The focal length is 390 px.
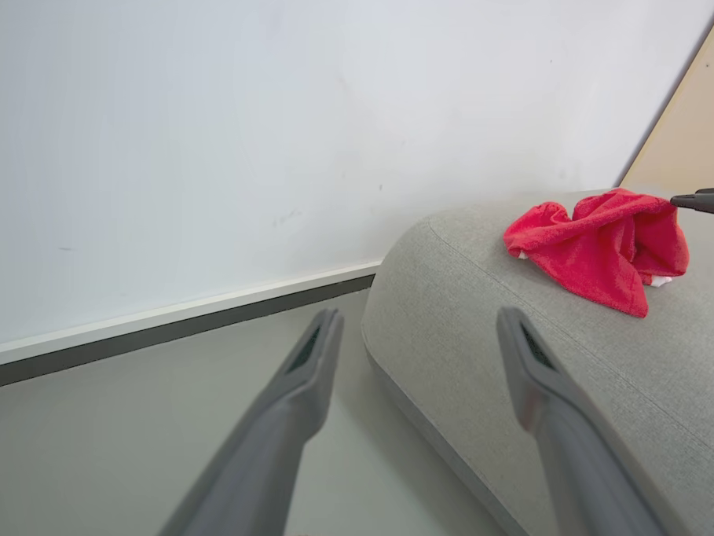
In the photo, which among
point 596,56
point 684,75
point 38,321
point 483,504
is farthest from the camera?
point 684,75

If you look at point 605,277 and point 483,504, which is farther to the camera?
point 483,504

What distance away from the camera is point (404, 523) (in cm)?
48.8

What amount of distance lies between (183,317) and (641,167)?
5.198 ft

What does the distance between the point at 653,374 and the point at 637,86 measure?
3.911 feet

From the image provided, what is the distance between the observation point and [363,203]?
0.752 meters

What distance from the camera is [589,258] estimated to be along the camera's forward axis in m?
0.395

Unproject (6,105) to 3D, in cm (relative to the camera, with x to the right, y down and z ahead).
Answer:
(-34.0, -15.8, 40.9)

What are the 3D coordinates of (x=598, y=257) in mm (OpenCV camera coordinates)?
(268, -13, 392)

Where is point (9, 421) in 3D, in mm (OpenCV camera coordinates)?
(-443, 196, 517)

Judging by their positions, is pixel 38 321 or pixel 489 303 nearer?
pixel 489 303

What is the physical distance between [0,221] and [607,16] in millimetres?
1161

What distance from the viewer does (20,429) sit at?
0.512 meters

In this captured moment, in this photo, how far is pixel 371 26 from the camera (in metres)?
0.561

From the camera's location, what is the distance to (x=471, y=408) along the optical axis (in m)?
0.437

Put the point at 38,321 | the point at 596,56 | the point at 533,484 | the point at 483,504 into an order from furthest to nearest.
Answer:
1. the point at 596,56
2. the point at 38,321
3. the point at 483,504
4. the point at 533,484

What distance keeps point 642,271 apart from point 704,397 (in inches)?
6.15

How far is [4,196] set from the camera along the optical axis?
1.475 ft

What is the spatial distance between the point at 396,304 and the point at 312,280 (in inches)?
11.76

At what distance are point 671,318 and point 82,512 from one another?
696mm

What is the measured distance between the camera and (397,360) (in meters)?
0.534

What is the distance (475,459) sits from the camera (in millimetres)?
447

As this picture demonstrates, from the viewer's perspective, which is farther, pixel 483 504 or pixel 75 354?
pixel 75 354
